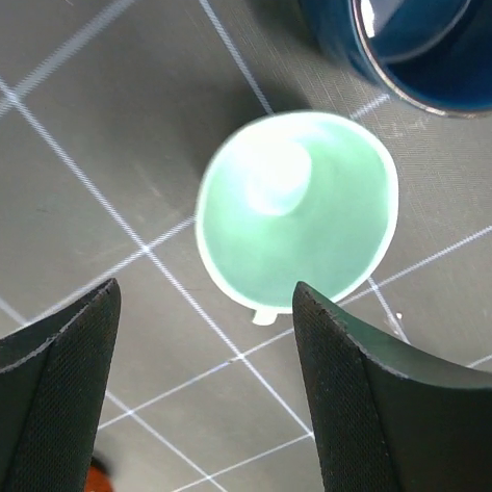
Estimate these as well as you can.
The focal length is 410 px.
Input: Does the TCP fall short of the pale green cup after 0.04 m along its heading?
Output: Yes
Input: How deep is the dark blue mug relative to the fingertips, in the gripper's pointing direction? Give it in m. Digits only.
Output: 0.10
Input: Could you tell me how far to the left or right the pale green cup is from the fingers? Give it in m.
Output: right by 0.05
Input: Horizontal alignment with the dark blue mug requires moving which way, left or right?
Output: right
